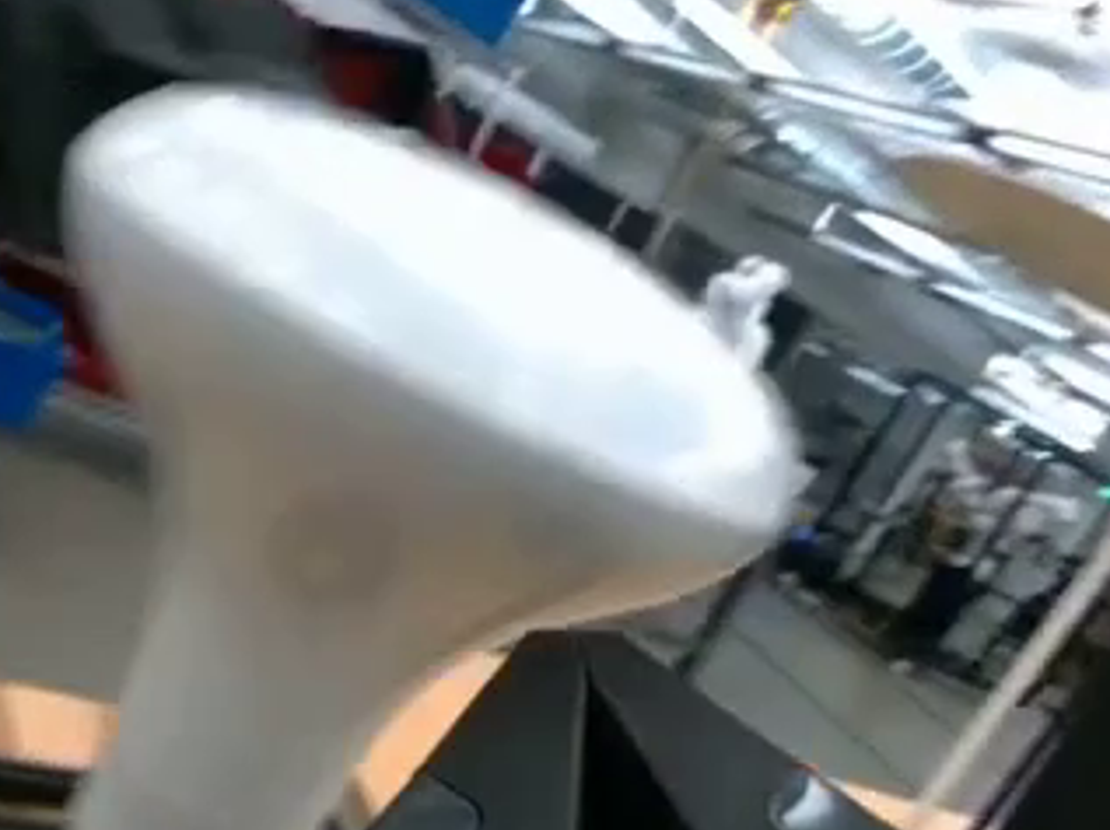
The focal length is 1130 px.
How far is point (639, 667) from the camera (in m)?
0.095
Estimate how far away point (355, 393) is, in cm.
10.5
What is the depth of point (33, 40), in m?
0.216
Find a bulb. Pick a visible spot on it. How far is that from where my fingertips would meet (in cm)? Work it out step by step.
Where the fingertips would meet: pixel (572, 667), depth ≈ 10.9 cm
Bulb: pixel (474, 453), depth ≈ 10.7 cm
Ahead = object depth - fingertip depth = 10.7 - 10.9 = -0.2 cm
Right of the fingertips ≈ -0.9 cm
Down from the fingertips ≈ -2.1 cm
Total distance = sqrt(ahead^2 + right^2 + down^2) = sqrt((-0.2)^2 + (-0.9)^2 + (-2.1)^2) = 2.3 cm
